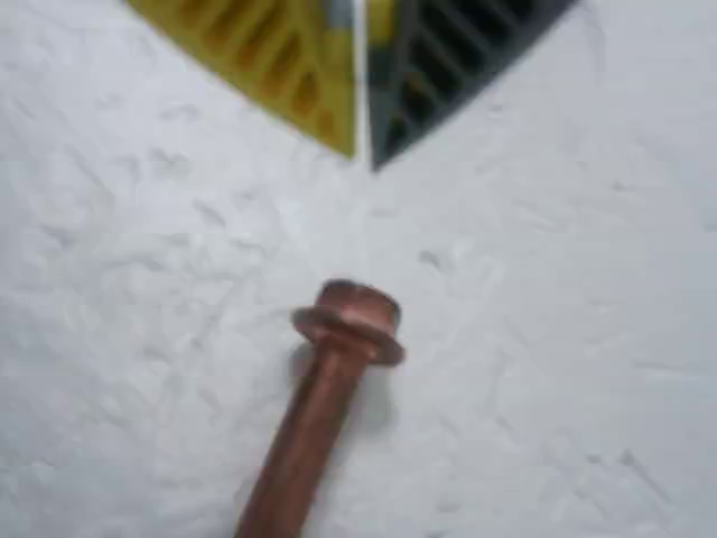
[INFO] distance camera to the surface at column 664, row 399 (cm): 18
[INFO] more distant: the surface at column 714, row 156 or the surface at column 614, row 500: surface at column 614, row 500
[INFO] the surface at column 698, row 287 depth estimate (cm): 17
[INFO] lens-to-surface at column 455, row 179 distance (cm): 18
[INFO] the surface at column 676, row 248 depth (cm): 17
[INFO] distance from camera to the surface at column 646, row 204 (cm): 16
